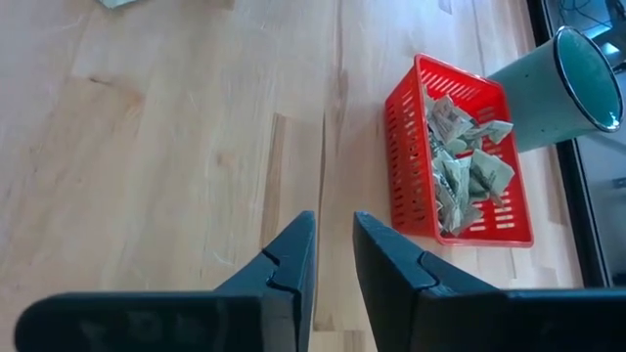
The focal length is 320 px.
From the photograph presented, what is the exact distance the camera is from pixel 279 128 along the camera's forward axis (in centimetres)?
24.6

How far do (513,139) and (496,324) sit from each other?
29.7cm

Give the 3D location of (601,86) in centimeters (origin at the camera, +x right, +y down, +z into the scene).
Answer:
(30.6, -9.3, 33.2)

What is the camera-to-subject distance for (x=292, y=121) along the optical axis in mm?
253

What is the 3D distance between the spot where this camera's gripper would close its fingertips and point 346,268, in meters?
0.143

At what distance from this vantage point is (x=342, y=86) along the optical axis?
0.286m

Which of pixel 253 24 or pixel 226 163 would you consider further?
pixel 253 24

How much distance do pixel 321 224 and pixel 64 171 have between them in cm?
16.4

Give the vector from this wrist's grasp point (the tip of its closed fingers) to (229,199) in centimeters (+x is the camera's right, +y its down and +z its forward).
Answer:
(-6.6, -0.1, 10.5)

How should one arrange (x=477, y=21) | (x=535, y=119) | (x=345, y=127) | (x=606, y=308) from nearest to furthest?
(x=606, y=308) < (x=345, y=127) < (x=535, y=119) < (x=477, y=21)

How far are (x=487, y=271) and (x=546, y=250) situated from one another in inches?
4.29

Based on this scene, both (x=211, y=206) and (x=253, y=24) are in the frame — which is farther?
(x=253, y=24)

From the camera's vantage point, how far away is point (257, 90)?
0.246m

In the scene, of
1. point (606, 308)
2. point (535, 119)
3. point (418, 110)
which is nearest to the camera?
point (606, 308)

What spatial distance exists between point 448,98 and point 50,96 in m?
0.293

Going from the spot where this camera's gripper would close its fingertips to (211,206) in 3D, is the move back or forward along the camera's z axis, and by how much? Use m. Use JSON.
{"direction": "forward", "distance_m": 0.099}

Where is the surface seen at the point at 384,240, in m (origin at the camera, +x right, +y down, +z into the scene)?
(0.020, 0.018, 0.086)

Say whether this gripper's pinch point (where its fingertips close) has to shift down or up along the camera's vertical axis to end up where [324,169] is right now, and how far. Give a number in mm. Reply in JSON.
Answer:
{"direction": "up", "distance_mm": 22}

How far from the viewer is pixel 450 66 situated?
27.1cm

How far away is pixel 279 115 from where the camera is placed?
0.249 m

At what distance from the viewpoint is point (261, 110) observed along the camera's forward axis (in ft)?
0.798

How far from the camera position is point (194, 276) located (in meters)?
0.193

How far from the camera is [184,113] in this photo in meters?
0.216

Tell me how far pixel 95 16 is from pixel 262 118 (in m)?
0.126

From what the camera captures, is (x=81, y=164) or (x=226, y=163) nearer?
(x=81, y=164)

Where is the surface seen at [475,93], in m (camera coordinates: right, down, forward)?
(0.156, -0.077, 0.300)

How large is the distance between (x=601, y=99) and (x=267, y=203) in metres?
0.362
